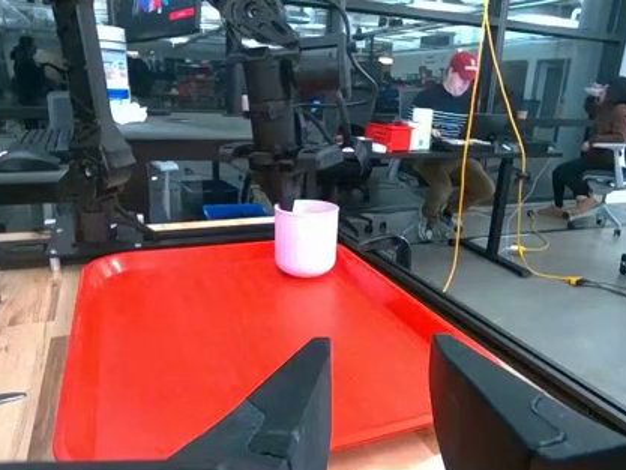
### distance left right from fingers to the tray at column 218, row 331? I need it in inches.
5.1 in left

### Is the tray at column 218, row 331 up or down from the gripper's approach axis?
down

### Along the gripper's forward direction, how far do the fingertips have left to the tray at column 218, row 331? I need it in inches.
14.0 in

